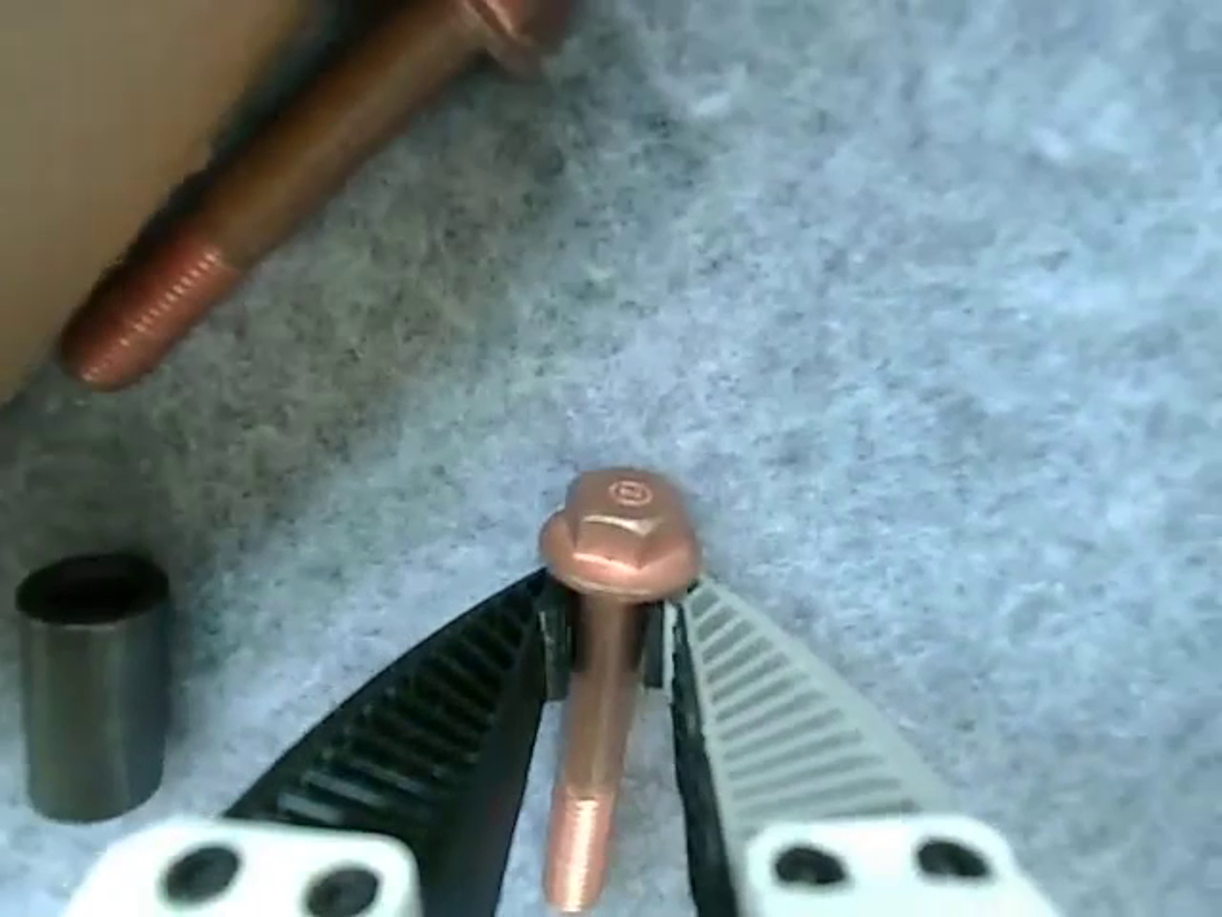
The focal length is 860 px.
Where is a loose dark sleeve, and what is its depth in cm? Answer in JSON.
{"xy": [94, 686], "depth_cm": 11.2}
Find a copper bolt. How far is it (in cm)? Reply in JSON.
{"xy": [608, 658], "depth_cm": 11.3}
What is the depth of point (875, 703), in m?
0.12
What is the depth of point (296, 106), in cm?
9.0
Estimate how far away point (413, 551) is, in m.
0.12
